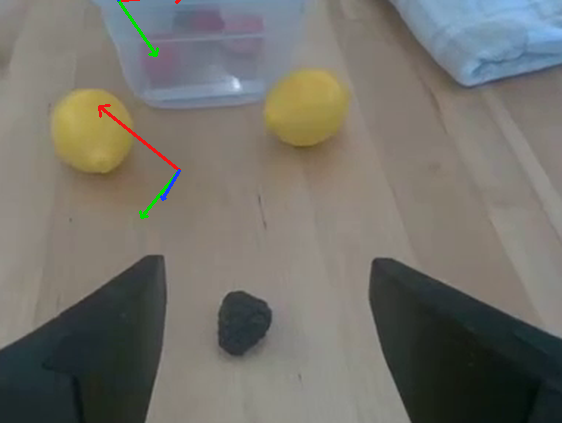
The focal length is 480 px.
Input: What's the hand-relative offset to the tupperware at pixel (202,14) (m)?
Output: 0.020 meters left, 0.064 meters up and 0.164 meters forward
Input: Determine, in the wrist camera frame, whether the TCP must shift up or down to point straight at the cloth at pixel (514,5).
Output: up
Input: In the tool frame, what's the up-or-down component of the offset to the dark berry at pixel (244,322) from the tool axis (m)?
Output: 0.062 meters down
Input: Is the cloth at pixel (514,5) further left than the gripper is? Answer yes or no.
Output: no
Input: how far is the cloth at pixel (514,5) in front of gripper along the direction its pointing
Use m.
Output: 0.246 meters
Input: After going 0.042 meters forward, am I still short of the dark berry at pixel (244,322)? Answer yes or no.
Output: yes
